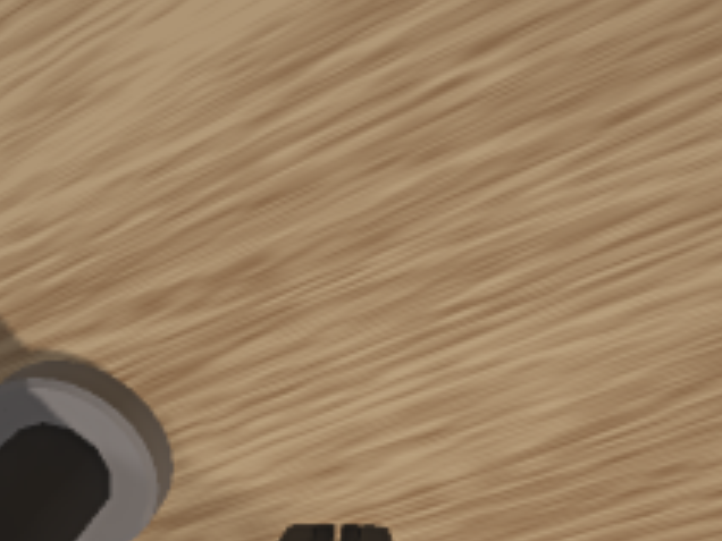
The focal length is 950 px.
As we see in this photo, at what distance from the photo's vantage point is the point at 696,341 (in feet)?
1.148

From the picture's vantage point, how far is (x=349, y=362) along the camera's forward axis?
1.265ft

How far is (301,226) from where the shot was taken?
36.9cm

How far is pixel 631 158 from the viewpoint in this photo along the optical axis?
33.3 centimetres

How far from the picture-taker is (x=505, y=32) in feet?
1.076

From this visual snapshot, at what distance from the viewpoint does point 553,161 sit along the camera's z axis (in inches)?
13.35
